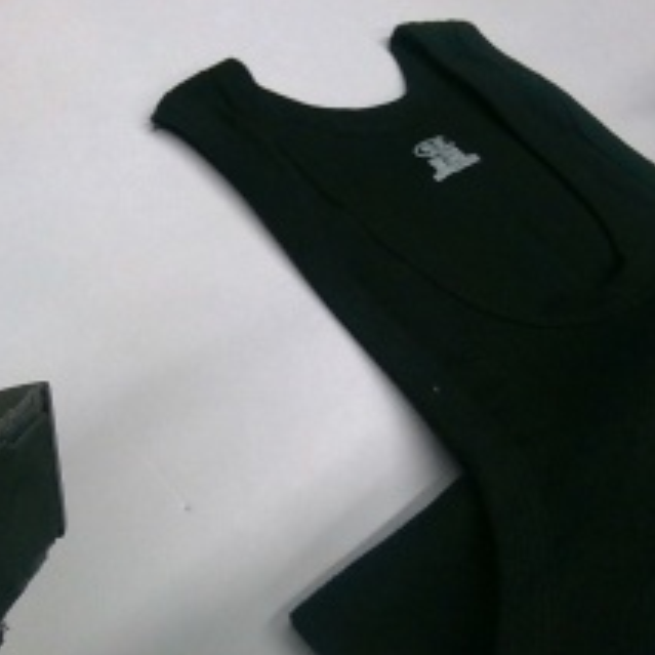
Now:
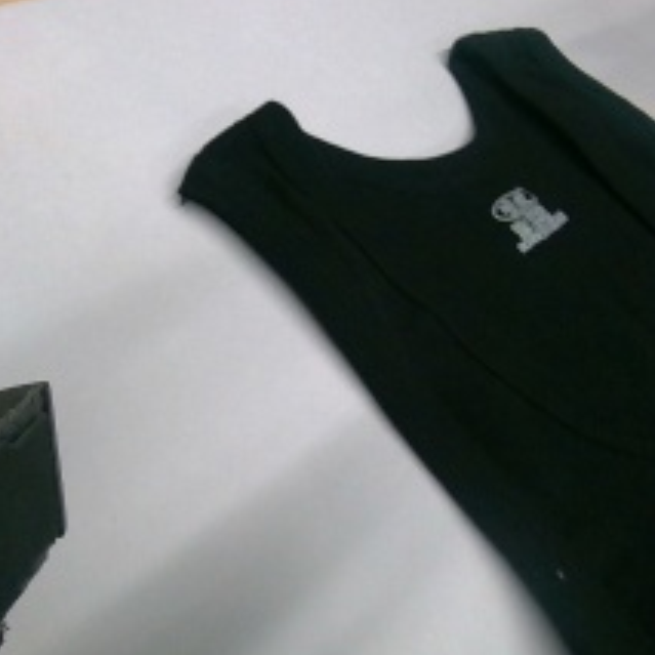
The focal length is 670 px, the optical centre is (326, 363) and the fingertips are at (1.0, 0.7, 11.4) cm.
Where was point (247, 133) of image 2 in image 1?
[209, 81]
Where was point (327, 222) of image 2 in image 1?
[271, 147]
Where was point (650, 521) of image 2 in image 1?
[524, 365]
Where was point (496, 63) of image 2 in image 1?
[430, 45]
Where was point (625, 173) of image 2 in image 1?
[535, 129]
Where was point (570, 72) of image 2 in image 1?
[494, 53]
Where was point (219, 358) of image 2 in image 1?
[177, 236]
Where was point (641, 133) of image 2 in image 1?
[552, 101]
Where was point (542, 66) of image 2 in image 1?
[470, 48]
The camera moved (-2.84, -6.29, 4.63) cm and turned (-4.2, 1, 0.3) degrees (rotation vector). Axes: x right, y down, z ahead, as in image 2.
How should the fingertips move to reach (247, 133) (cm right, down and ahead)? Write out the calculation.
In image 1: (209, 81)
Lens distortion: small
Without the rotation = (209, 81) rotated by (4.2, -1, -0.3) degrees = (191, 21)
Disparity in y = 21 - 133 = -112 px
Pixels from centre = 21 - 363 = -342 px
Depth = (focal length * move down - pixels from centre * move ahead) / disparity = (670 * (-6.29) - (-342) * 4.63) / (-112) = (-4214.3 - (-1583.46)) / (-112) = -2630.84 / (-112) = 23.5 cm
Right of the camera = (x - centre x) * depth / focal length = (247 - 326) * 23.5 / 670 = -2.8 cm
Down from the camera = (y - centre y) * depth / focal length = (133 - 363) * 23.5 / 670 = -8.1 cm
From the fingertips = (right, down, depth) - fingertips = (-2.8, -8.1, 23.5) - (1.0, 0.7, 11.4) = (-3.8, -8.8, 12.1) cm
If I closed now, would that point be between the fingertips? no
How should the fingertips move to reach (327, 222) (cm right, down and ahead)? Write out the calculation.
In image 1: (271, 147)
Lens distortion: small
Without the rotation = (271, 147) rotated by (4.2, -1, -0.3) degrees = (256, 91)
Disparity in y = 91 - 222 = -131 px
Pixels from centre = 91 - 363 = -272 px
Depth = (focal length * move down - pixels from centre * move ahead) / disparity = (670 * (-6.29) - (-272) * 4.63) / (-131) = (-4214.3 - (-1259.36)) / (-131) = -2954.94 / (-131) = 22.6 cm
Right of the camera = (x - centre x) * depth / focal length = (327 - 326) * 22.6 / 670 = 0.0 cm
Down from the camera = (y - centre y) * depth / focal length = (222 - 363) * 22.6 / 670 = -4.8 cm
From the fingertips = (right, down, depth) - fingertips = (0.0, -4.8, 22.6) - (1.0, 0.7, 11.4) = (-1.0, -5.5, 11.2) cm
If I closed now, would that point be between the fingertips? no
